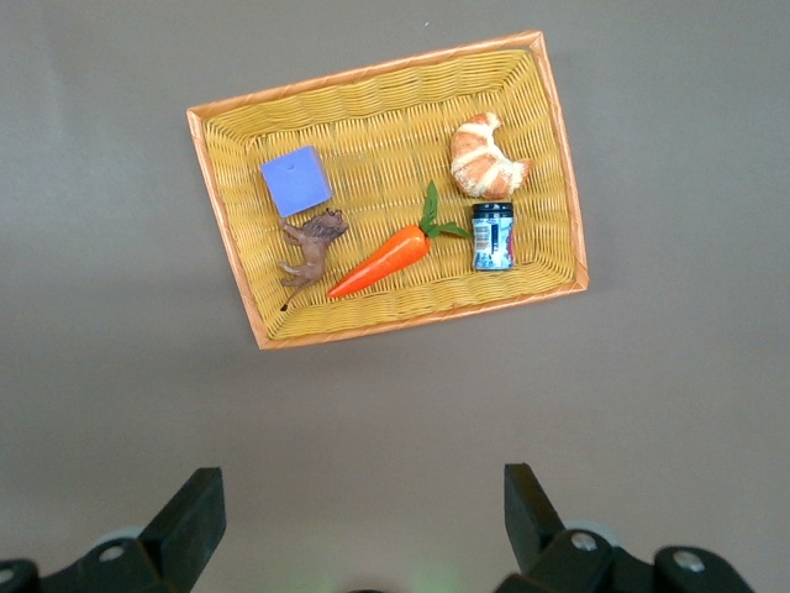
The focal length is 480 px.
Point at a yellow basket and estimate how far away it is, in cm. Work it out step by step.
Location: (379, 122)
Opposite edges: (222, 234), (569, 157)
Apparent size = sqrt((569 - 222)**2 + (234 - 157)**2) = 355 px
True size ~ 38.4 cm
Depth = focal length * true size / apparent size = 480 * 38.4 / 355 = 51.9 cm
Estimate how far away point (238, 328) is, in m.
0.604
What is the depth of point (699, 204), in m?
0.573
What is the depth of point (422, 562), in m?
0.648
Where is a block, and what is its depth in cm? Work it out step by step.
Location: (294, 176)
Opposite edges: (286, 153), (307, 207)
Apparent size = sqrt((307 - 286)**2 + (207 - 153)**2) = 58 px
True size ~ 6.2 cm
Depth = focal length * true size / apparent size = 480 * 6.2 / 58 = 51.3 cm
